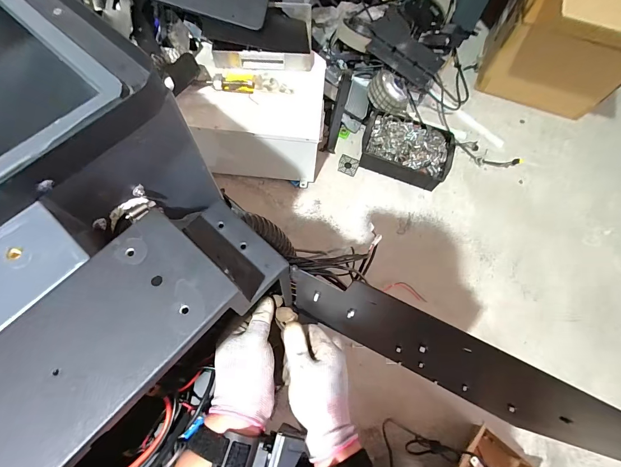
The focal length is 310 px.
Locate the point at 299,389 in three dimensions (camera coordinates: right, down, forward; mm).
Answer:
(-12, 170, 340)

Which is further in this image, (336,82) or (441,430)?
(336,82)

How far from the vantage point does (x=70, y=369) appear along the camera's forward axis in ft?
0.538

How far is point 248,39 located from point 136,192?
0.632 m

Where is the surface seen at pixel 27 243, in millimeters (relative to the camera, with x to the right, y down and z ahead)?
(-183, 7, 202)

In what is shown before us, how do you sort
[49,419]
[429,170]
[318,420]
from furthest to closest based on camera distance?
[429,170] > [318,420] > [49,419]

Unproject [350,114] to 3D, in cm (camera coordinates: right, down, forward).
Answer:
(12.0, -35.7, 93.5)

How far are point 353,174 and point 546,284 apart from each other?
0.561 meters

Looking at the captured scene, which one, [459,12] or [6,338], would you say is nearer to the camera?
[6,338]

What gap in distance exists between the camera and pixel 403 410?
717 millimetres

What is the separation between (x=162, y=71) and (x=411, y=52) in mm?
679

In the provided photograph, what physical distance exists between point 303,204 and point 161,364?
72.5 centimetres

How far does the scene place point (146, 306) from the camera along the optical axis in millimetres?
177

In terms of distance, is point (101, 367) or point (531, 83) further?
point (531, 83)

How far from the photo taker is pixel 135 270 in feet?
0.605

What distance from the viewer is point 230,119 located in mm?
720

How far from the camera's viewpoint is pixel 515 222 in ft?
2.694

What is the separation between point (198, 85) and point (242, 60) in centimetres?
12.3

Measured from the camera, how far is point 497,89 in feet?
3.099

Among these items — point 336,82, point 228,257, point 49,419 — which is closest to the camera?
point 49,419

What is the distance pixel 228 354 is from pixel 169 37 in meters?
0.890

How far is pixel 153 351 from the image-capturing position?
16.9 centimetres

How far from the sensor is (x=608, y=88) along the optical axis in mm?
843
